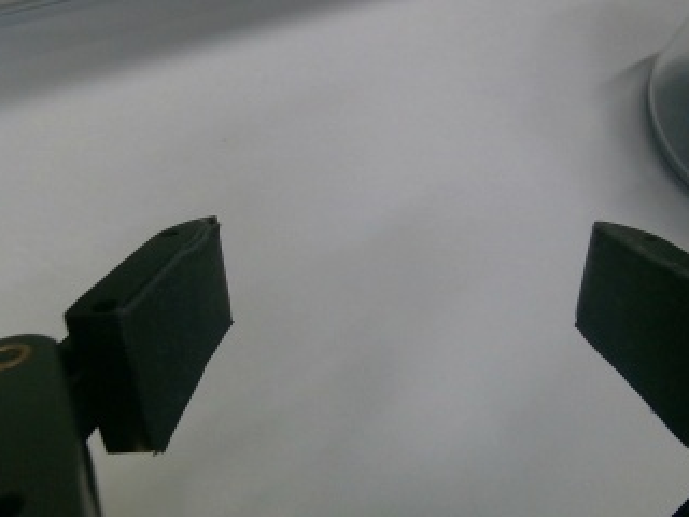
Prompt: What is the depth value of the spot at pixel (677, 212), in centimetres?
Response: Approximately 21.6 centimetres.

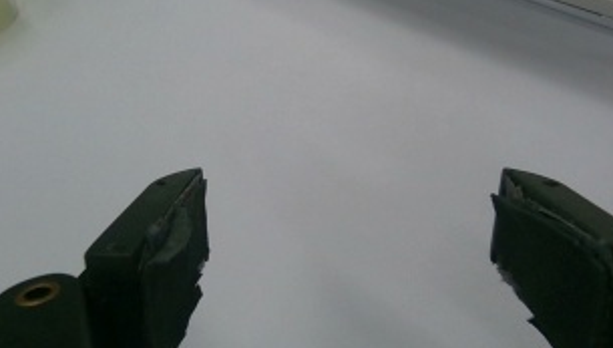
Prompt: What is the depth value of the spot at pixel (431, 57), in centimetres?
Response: Approximately 23.8 centimetres.

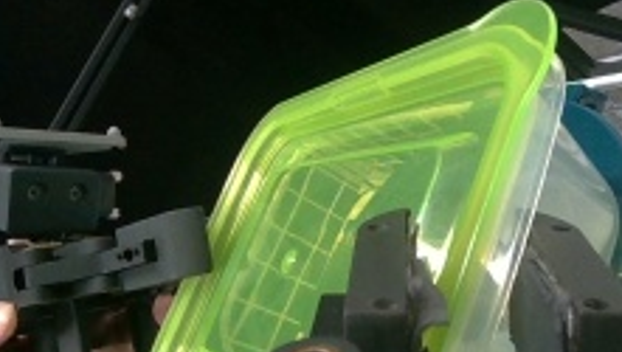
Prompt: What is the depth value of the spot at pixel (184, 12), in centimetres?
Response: Approximately 122.8 centimetres.

